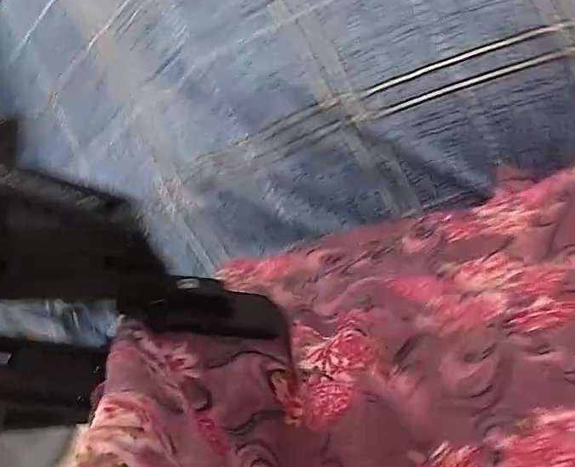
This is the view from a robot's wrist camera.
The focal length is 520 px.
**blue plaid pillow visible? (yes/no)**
Yes.

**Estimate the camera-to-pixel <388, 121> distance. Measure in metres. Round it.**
0.32 m.

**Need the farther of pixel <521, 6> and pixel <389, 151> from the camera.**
Pixel <389, 151>.

